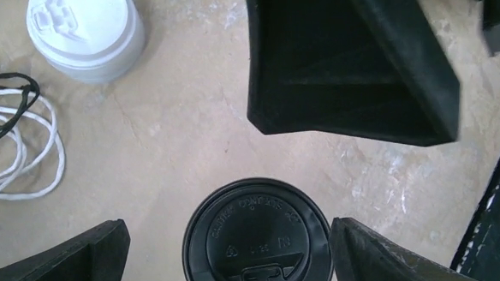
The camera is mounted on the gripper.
If both were the same real size, which would look bigger in the photo: the white lid seen at (79, 13) or the black lid seen at (258, 261)?
[A] the black lid
[B] the white lid
A

If a sideways scanning beam hits the white lid seen at (79, 13) after the black lid seen at (258, 261), is it travelling toward the left or right?
[A] right
[B] left
B

If you walked around to the far side and faced the camera, would the white lid seen at (79, 13) be on your right or left relative to the black lid seen at (258, 261)?
[A] left
[B] right
B

